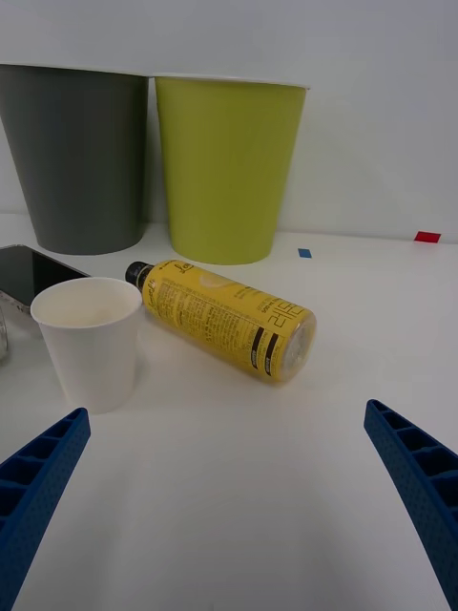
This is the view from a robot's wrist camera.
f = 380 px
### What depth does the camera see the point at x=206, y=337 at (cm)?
It's 33.3 cm away.

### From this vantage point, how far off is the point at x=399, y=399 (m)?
I'd estimate 0.312 m.

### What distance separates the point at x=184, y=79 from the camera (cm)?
About 41.1 cm from the camera.

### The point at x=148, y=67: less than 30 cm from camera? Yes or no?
No

